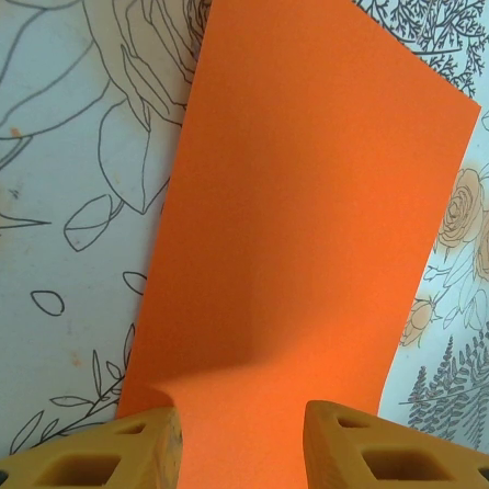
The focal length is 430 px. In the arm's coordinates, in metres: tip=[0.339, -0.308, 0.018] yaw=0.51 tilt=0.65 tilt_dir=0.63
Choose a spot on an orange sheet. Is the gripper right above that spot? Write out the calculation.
Orange sheet: pixel (325, 139)
Where the gripper would land: (218, 404)
Offset right in the image ~ 0.029 m
Offset up in the image ~ 0.057 m
Image right, in the arm's axes = (cos(yaw), sin(yaw)) = (cos(0.51), sin(0.51)) = (0.873, 0.488)
Image up, in the arm's axes = (-sin(yaw), cos(yaw)) = (-0.488, 0.873)
Move = offset right * image right + offset up * image up = 0.029 * (0.873, 0.488) + 0.057 * (-0.488, 0.873) = (-0.002, 0.064) m
New position = tip + move = (0.339, -0.308) + (-0.002, 0.064) = (0.337, -0.244) m
Length of the move = sqrt((-0.002)**2 + 0.064**2) = 0.064 m
Lined up (within 0.02 m)? 0.064 >= 0.02, so no
